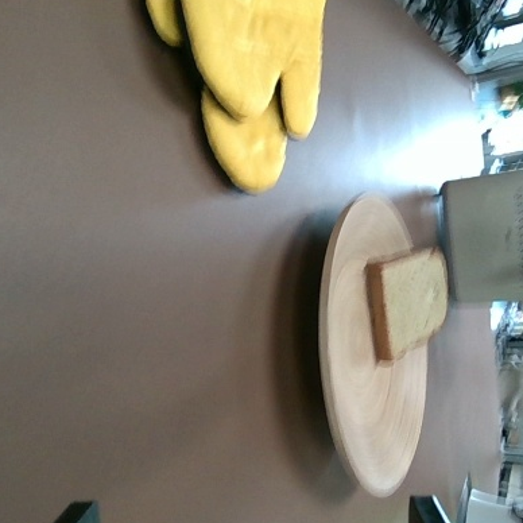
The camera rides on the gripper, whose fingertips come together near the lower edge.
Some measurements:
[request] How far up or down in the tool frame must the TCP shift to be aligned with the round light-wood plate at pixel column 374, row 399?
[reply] down 6.6 centimeters
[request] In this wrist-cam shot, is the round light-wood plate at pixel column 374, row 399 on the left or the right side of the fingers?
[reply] right
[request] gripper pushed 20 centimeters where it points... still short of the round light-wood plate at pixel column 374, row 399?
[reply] yes
